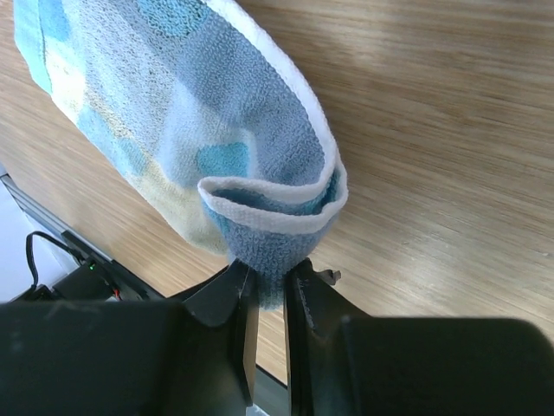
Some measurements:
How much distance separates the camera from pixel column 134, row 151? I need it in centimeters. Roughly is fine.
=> The depth is 19 centimeters.
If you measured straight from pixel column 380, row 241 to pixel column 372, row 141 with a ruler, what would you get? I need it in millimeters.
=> Just about 48 millimeters.
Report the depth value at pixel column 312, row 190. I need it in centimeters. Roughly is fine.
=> The depth is 11 centimeters.
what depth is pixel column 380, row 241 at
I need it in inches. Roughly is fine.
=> The depth is 6 inches.
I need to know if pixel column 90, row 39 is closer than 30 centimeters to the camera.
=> yes
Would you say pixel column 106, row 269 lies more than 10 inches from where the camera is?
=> yes
